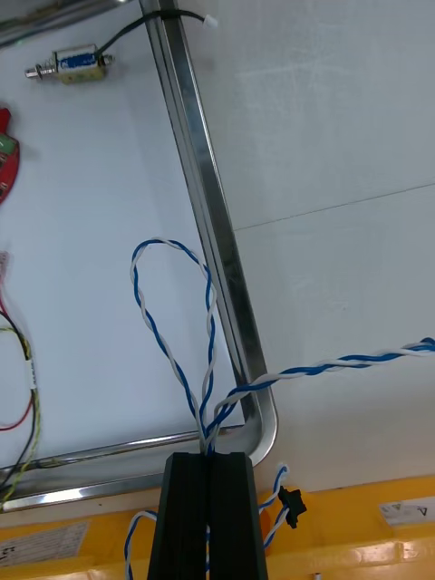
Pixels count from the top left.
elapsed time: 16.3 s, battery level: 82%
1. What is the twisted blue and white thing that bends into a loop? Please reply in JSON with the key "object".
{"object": "twisted pair of wires"}
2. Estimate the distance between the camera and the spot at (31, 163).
That's 0.251 m.
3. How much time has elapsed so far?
The elapsed time is 16.3 s.
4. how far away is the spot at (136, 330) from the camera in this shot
0.263 m, roughly.
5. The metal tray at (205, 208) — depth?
Depth: 0.221 m.
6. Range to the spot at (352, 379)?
The depth is 0.259 m.
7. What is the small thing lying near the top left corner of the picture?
It is a small cylindrical metal component with a dark cable attached.
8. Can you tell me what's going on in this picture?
A black gripper is at a looped blue and white twisted wire over the corner of a shiny metal-rimmed tray, with other wires and electronic parts lying nearby.
